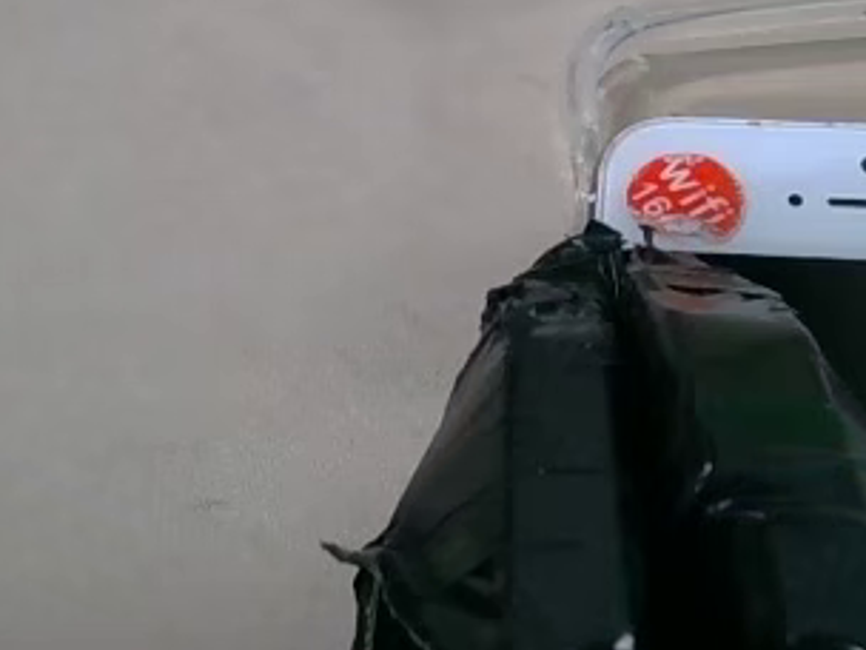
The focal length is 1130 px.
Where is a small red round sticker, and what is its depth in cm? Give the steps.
Pixel: (679, 195)
Endpoints: (628, 196), (744, 196)
Apparent size = 744 - 628 = 116 px
Real size ≈ 1.2 cm
Depth = focal length * real size / apparent size = 1130 * 1.2 / 116 = 11.7 cm
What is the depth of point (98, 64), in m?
0.137
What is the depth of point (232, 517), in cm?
10.9
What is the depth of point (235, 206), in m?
0.125
